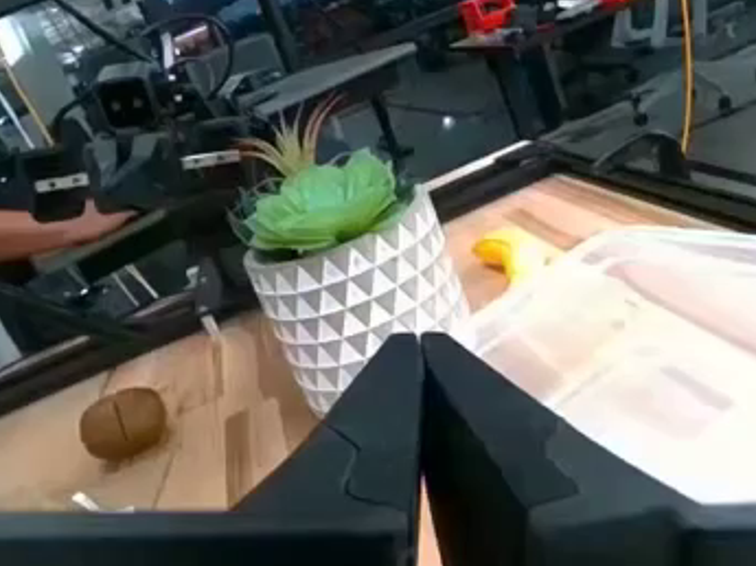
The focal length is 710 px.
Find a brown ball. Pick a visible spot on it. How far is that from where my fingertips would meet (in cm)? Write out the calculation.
Where the fingertips would meet: at (426, 361), depth ≈ 10.9 cm
Brown ball: at (128, 417), depth ≈ 53.3 cm
Ahead = object depth − fingertip depth = 53.3 − 10.9 = 42.4 cm
Right of the fingertips ≈ -18.3 cm
Down from the fingertips ≈ 11.5 cm
Straight-line distance = √(ahead² + right² + down²) = √(42.4² + (-18.3)² + 11.5²) = 47.6 cm
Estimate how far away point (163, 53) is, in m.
0.59
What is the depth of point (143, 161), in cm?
54.8
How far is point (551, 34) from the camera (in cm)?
241.9
